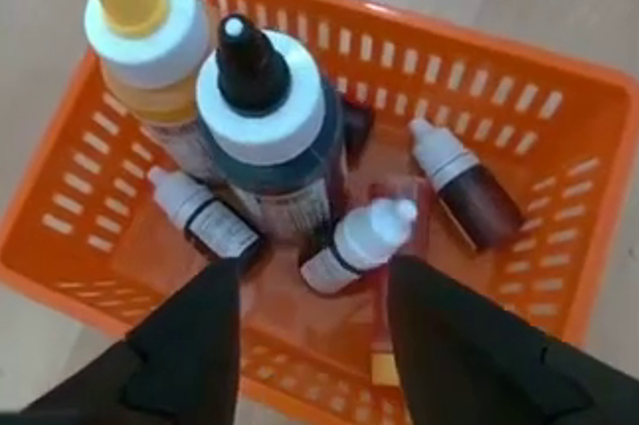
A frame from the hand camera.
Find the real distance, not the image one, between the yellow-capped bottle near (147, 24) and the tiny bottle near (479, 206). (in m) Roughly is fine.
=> Somewhere around 0.12 m.
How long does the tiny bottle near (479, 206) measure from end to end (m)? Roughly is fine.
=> About 0.05 m.
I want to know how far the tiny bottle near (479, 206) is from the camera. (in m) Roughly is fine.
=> Maybe 0.20 m.
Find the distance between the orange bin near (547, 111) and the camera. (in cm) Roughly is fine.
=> Looks like 19 cm.
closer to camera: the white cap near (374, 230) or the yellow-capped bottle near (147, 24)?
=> The yellow-capped bottle is in front.
